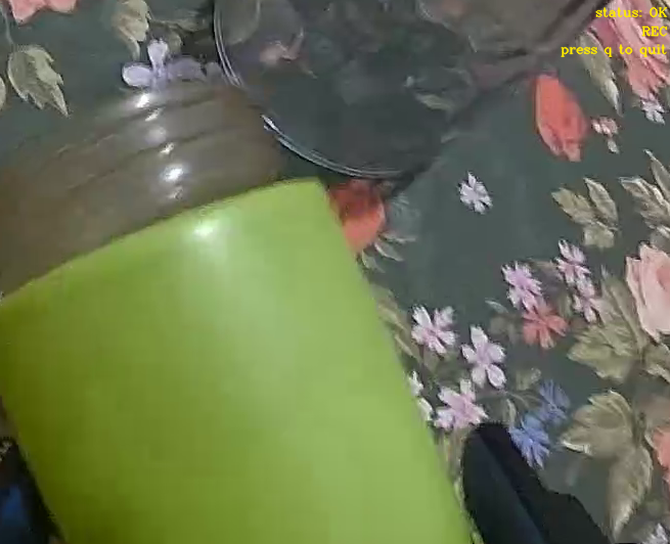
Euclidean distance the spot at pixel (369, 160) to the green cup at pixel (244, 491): 94 mm
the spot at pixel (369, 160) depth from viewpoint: 148 mm
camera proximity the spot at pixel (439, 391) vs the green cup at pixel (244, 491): The green cup at pixel (244, 491)
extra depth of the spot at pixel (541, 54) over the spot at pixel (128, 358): 40 mm
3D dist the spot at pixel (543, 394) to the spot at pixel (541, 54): 98 mm
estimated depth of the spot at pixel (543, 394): 171 mm
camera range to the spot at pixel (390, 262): 155 mm
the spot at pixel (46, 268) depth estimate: 77 mm
